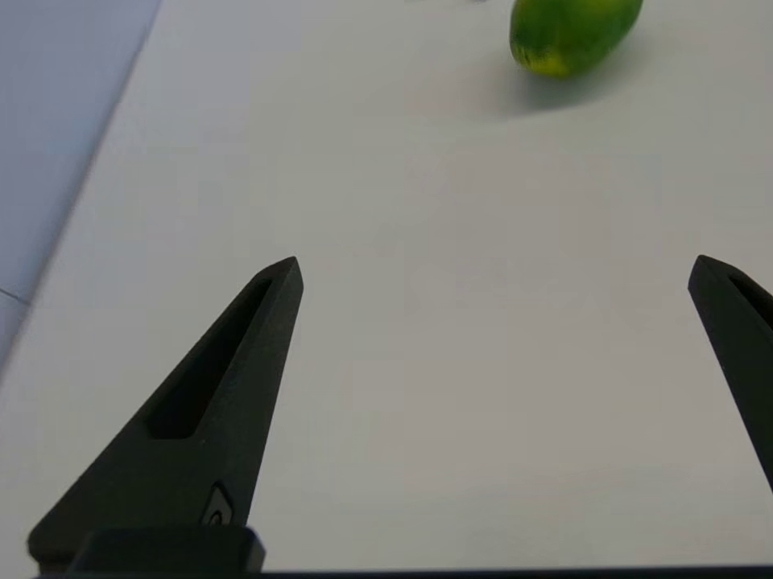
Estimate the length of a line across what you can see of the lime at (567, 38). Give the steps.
True size ≈ 6.1 cm
Edge pixels: (510, 38), (622, 38)
Size in the image = 622 - 510 = 112 px
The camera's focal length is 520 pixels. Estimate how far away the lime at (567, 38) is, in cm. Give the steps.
Distance from the camera = focal length · true size / size in the image = 520 · 6.1 / 112 = 28.3 cm
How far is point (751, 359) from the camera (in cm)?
9.4
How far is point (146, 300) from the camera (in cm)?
29.6
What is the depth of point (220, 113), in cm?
37.6
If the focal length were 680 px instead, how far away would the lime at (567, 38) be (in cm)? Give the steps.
Distance from the camera = focal length · true size / size in the image = 680 · 6.1 / 112 = 37.0 cm
